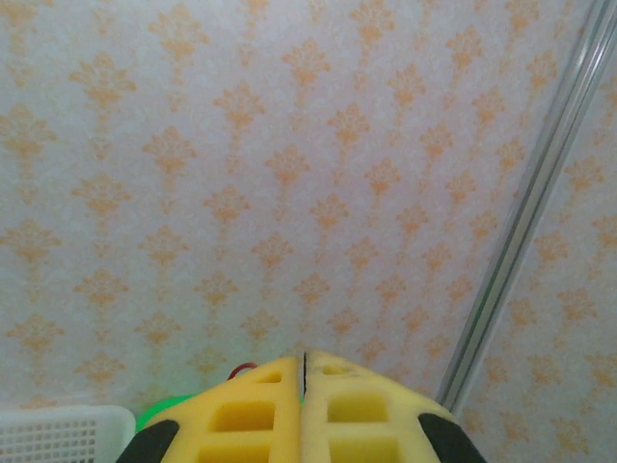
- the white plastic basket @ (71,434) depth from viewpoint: 504 mm
